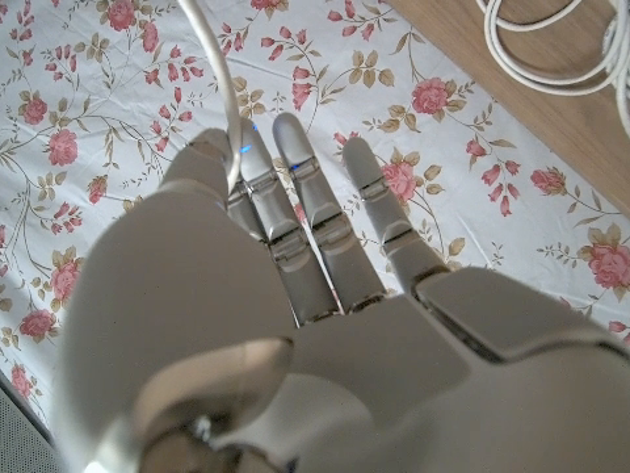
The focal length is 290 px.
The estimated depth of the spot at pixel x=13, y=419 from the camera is 94.8 cm.
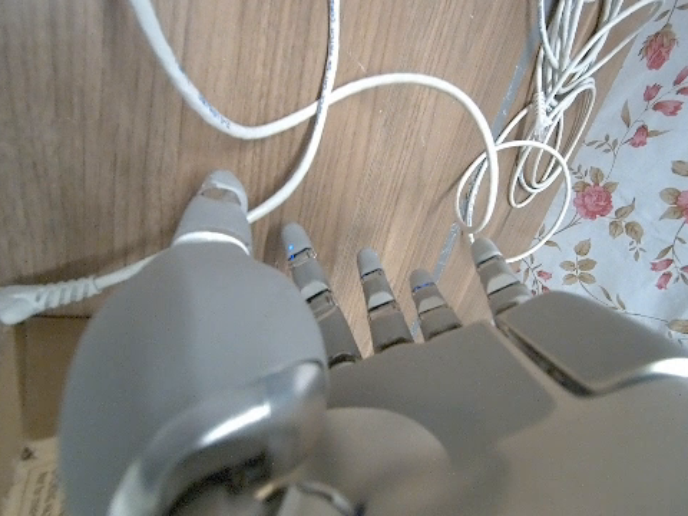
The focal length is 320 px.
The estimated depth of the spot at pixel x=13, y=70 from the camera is 11.4 cm.
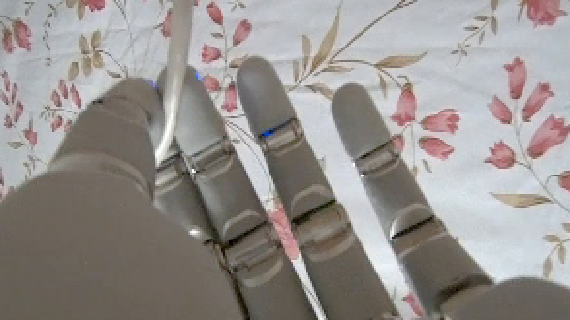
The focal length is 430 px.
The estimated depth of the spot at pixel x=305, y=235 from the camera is 12.5 cm.
